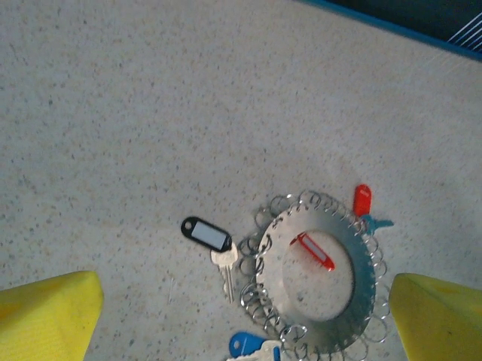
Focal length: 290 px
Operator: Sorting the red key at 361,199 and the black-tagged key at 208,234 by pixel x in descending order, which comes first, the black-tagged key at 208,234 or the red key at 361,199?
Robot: the red key
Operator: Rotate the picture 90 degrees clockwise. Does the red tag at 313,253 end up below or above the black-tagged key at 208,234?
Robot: below
